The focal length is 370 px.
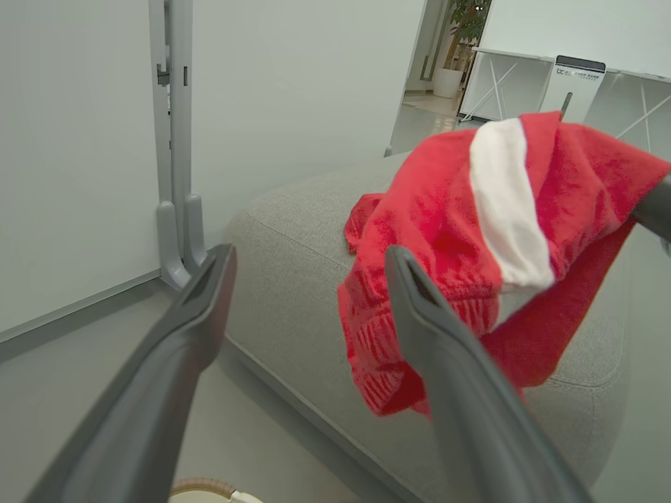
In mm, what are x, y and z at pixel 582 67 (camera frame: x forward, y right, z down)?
(2545, 1651, -1234)

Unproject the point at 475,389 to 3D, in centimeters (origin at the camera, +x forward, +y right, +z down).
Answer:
(7.1, 2.5, 2.5)

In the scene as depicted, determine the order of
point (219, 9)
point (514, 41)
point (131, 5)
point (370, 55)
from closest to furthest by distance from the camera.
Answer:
point (131, 5)
point (219, 9)
point (370, 55)
point (514, 41)

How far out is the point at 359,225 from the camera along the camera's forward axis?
47.7 cm

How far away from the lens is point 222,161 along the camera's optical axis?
31.05 inches

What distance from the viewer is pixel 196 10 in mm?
602

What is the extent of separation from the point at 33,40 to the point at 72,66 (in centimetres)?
5.7

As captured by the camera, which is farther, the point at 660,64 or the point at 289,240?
the point at 660,64

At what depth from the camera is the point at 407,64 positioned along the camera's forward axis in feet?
4.278

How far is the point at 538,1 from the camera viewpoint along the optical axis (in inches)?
118.48

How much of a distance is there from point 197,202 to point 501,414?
778mm

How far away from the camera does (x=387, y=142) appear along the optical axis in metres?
1.404

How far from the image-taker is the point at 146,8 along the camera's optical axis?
1.760 feet

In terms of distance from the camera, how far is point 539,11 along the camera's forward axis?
3.027 m

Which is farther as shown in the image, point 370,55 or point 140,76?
point 370,55

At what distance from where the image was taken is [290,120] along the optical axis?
915mm

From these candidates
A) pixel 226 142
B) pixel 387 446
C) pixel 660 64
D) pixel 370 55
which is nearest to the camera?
pixel 387 446

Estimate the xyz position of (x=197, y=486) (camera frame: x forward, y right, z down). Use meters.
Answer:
(0.364, -0.137, 0.237)

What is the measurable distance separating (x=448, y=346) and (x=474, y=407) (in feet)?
0.046

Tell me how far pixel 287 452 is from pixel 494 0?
3.824 m

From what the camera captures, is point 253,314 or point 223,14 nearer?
point 253,314

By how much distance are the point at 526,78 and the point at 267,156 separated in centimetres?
318.0

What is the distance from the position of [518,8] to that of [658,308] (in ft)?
9.824
